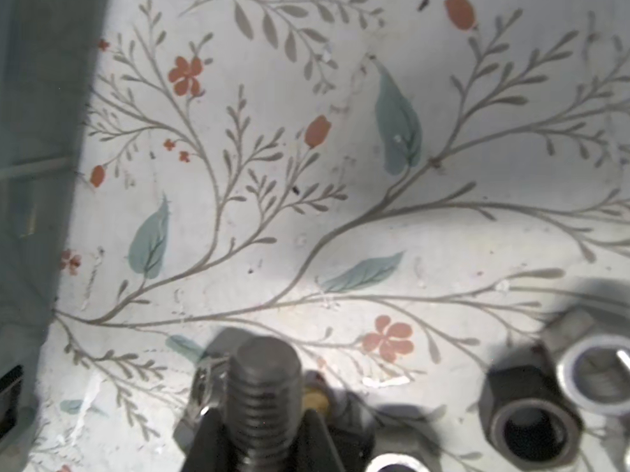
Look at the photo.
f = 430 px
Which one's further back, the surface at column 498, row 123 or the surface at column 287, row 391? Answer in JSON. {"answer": "surface at column 498, row 123"}
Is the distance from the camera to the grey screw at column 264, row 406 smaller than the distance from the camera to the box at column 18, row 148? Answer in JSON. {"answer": true}
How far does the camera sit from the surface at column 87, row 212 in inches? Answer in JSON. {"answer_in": 6.2}
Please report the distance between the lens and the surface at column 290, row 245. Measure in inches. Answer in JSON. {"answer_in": 5.8}
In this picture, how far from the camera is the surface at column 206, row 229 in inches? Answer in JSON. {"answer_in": 5.9}
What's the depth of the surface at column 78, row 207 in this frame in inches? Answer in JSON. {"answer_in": 6.2}
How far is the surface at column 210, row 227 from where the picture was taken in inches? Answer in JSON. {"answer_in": 5.9}
